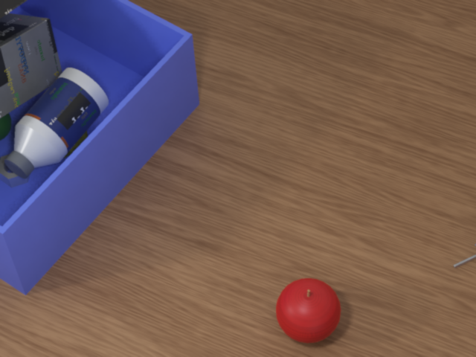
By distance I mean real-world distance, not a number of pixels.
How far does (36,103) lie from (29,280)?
19.5 cm

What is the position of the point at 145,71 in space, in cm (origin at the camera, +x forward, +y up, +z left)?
(139.3, 12.3, 10.6)

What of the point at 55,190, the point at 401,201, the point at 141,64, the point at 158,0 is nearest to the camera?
the point at 55,190

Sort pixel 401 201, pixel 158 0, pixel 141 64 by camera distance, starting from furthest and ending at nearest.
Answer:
1. pixel 158 0
2. pixel 141 64
3. pixel 401 201

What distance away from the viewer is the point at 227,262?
1264 mm

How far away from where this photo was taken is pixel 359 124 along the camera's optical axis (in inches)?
53.50

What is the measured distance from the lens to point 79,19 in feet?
4.59

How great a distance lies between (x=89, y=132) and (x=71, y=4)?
15.1cm

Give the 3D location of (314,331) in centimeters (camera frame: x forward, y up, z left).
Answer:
(117.0, -14.7, -7.3)

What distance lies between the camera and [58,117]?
4.221 feet

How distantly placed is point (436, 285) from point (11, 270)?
430 millimetres

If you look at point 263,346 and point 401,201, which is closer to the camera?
point 263,346

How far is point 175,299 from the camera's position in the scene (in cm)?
124.2

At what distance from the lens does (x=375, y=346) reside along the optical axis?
3.948 feet

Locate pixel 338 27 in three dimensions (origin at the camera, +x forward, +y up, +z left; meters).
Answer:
(1.440, 0.178, -0.119)

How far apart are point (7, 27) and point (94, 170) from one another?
0.21m

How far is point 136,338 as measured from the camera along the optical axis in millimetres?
1219

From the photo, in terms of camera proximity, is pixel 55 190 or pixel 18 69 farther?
pixel 18 69

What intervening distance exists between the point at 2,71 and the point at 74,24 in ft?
0.50

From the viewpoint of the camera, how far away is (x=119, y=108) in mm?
1232

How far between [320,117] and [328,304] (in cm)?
27.2

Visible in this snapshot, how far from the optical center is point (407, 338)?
1.21m
